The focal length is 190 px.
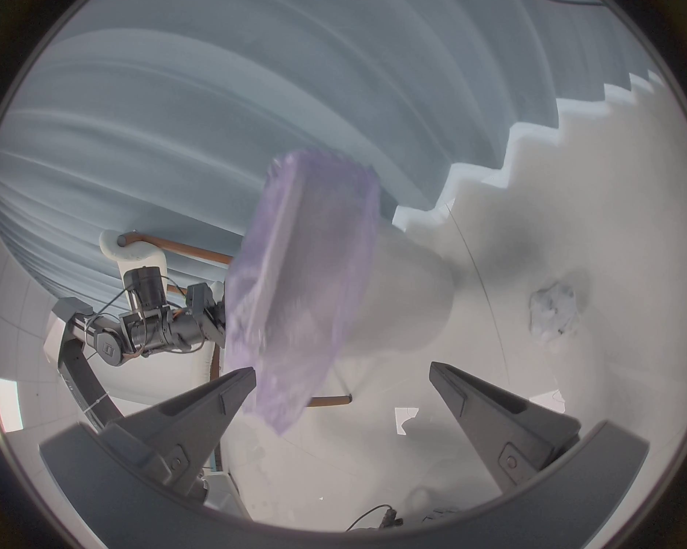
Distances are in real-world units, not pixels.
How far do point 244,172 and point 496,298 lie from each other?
0.557 m

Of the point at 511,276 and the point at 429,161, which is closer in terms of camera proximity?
the point at 511,276

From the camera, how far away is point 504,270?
0.310 m

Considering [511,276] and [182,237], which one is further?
[182,237]

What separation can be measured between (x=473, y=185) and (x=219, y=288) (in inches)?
29.76

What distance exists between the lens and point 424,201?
438 millimetres

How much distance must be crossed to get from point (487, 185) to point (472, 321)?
0.325 meters

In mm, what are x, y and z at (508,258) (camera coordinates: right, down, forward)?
(336, -33, 308)

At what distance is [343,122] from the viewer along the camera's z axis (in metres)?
0.267

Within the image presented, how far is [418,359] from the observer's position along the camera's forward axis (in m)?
0.409

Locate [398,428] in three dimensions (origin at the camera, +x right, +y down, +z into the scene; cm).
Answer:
(13.9, 38.9, 38.5)

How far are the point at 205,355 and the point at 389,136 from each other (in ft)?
1.900

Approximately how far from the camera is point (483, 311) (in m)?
0.326

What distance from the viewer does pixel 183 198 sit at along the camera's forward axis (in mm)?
374

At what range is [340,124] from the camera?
27.6 cm

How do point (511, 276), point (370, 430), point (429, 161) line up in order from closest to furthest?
point (511, 276) → point (429, 161) → point (370, 430)

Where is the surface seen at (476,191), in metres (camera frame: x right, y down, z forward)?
(0.329, -0.206, 0.384)

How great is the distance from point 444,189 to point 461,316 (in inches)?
13.63

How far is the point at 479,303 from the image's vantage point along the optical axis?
0.337m

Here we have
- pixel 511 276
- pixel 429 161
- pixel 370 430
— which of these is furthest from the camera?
pixel 370 430

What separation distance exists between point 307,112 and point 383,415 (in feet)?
2.322

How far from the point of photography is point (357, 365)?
555mm
